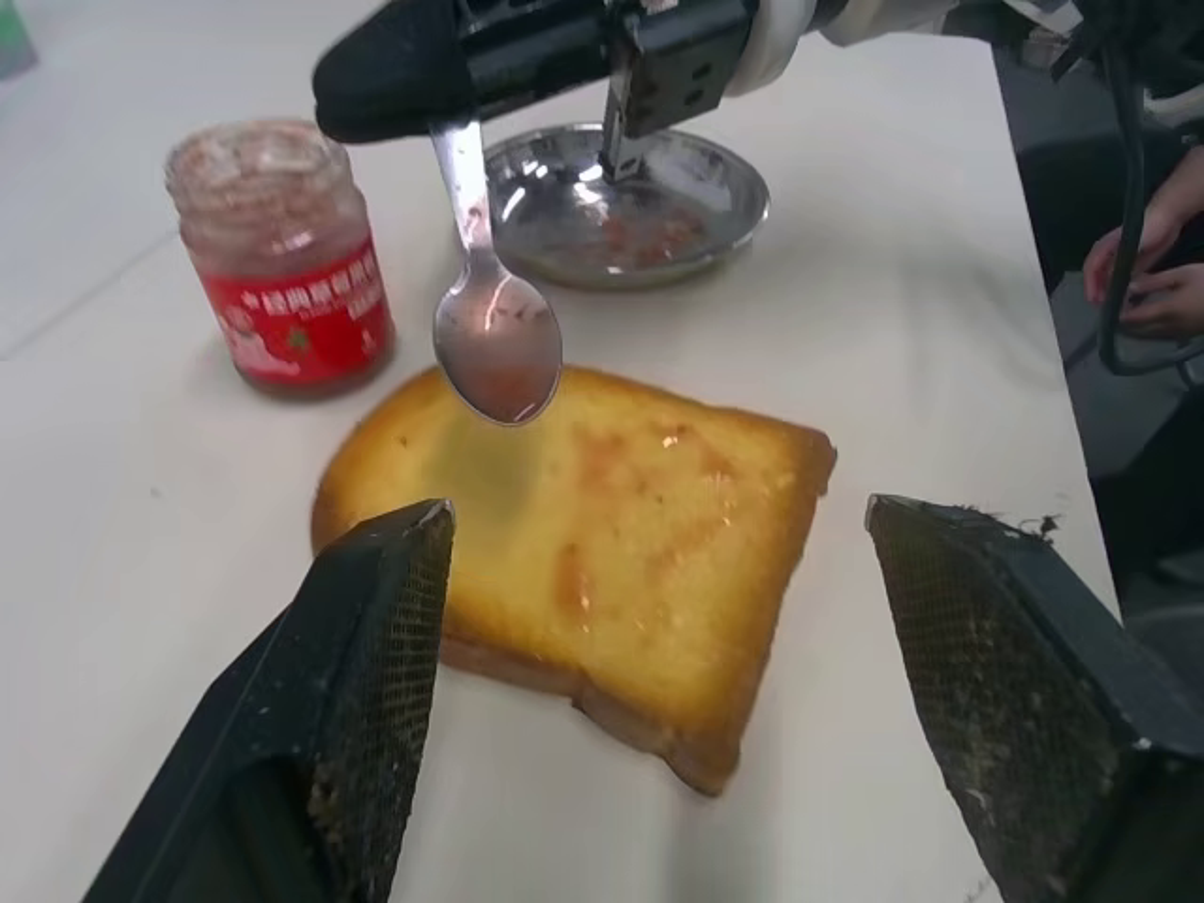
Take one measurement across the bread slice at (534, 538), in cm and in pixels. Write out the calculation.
True size ≈ 13.0 cm
Opposite edges: (328, 472), (775, 617)
Size in the image = √((775 - 328)² + (617 - 472)²) = 470 px
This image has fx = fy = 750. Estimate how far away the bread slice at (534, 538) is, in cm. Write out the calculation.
Distance = focal length · true size / size in the image = 750 · 13.0 / 470 = 20.7 cm
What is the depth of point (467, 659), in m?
0.187
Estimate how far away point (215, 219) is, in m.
0.213
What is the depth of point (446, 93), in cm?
16.9
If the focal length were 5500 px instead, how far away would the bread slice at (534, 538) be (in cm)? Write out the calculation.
Distance = focal length · true size / size in the image = 5500 · 13.0 / 470 = 152.1 cm
